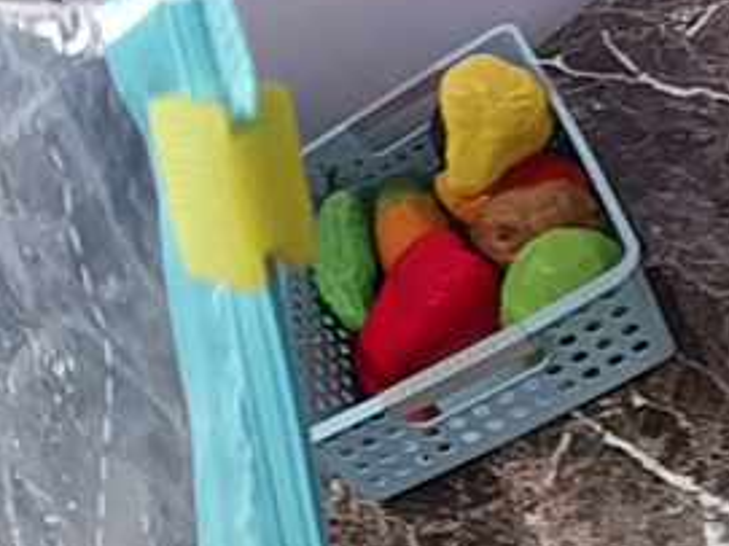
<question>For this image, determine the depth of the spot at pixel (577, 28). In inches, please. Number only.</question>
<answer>29.1</answer>
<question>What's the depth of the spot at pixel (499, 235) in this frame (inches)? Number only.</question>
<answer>20.7</answer>
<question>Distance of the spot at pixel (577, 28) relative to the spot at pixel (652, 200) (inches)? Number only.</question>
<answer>9.4</answer>
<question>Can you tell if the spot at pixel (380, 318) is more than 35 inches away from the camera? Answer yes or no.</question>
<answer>No.</answer>
